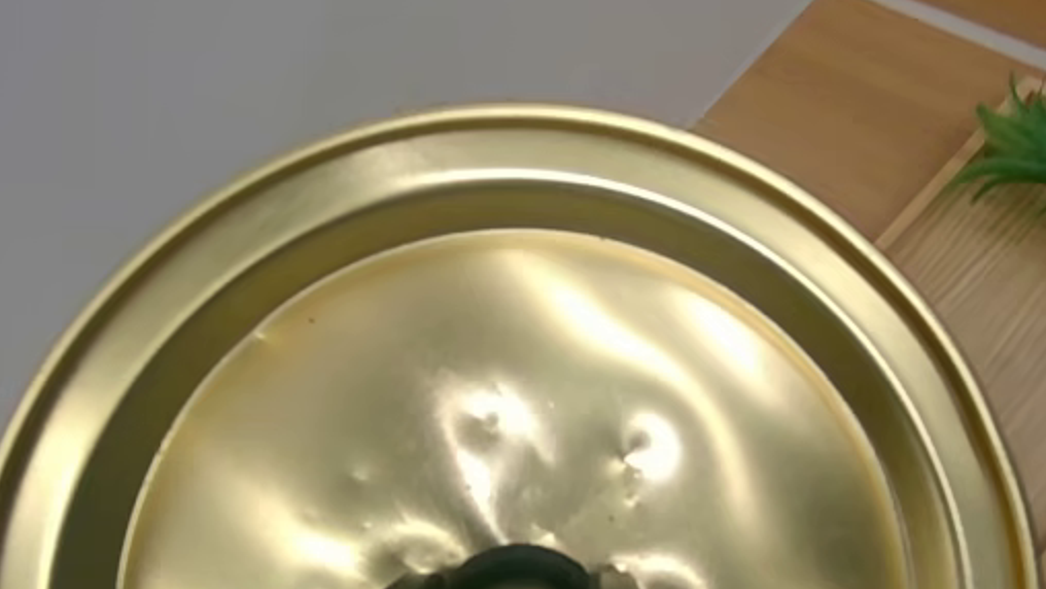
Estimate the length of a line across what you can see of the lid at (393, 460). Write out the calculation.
Actual span ≈ 16.0 cm
Endpoints: (12, 429), (1023, 512)
Span in the image = √((1023 − 12)² + (512 − 429)²) = 1014 px
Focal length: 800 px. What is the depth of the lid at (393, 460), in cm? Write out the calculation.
Distance = focal length × actual span ÷ span in the image = 800 × 16.0 ÷ 1014 = 12.6 cm
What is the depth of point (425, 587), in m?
0.111
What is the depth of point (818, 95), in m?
0.452
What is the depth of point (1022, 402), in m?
0.359
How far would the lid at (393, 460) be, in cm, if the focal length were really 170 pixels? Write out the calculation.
Distance = focal length × actual span ÷ span in the image = 170 × 16.0 ÷ 1014 = 2.7 cm
